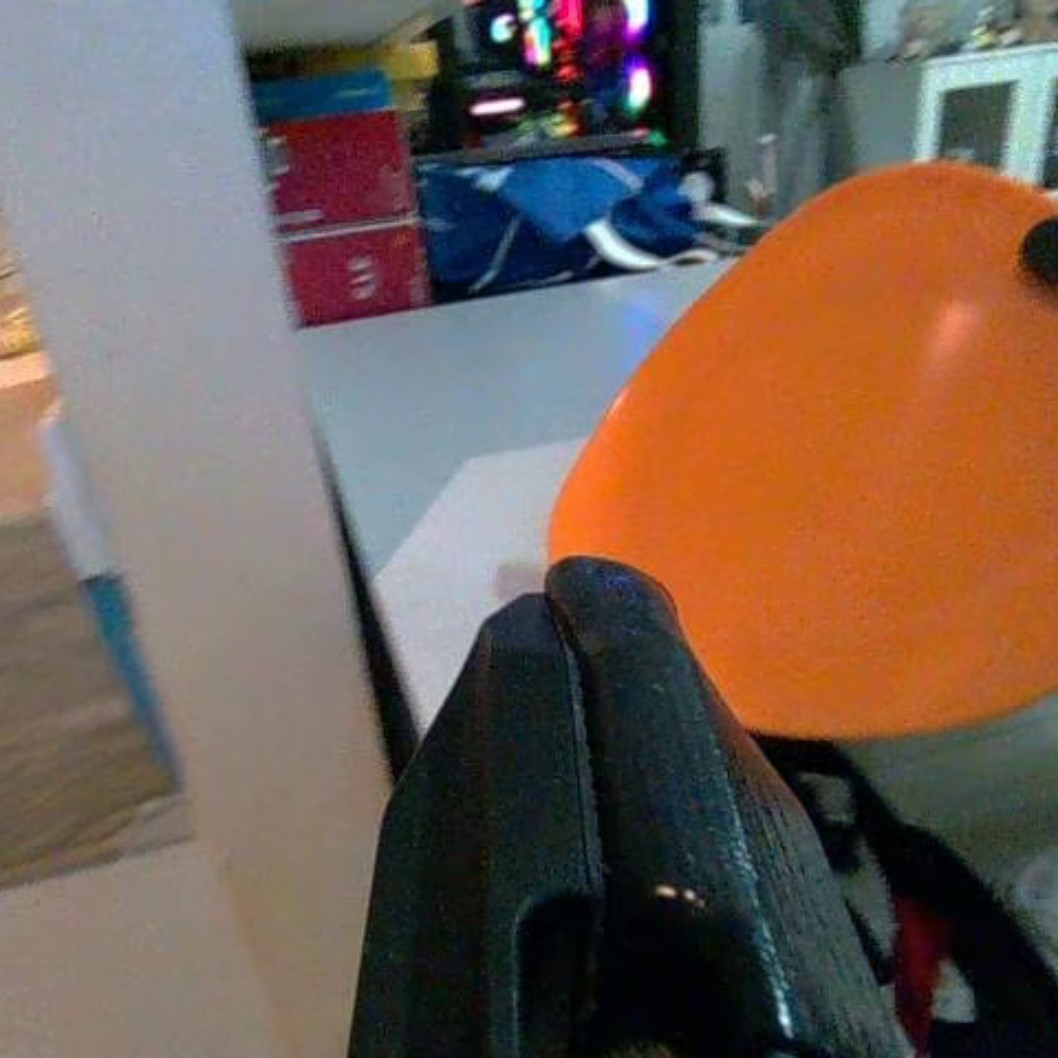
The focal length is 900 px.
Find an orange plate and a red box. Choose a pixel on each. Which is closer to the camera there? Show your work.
Orange plate: pixel (893, 463), depth: about 32.4 cm
Red box: pixel (340, 170), depth: about 89.4 cm
Compare the depths: 32.4 < 89.4
Closer: orange plate
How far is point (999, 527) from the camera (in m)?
0.285
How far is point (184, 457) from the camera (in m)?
0.352
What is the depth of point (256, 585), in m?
0.385
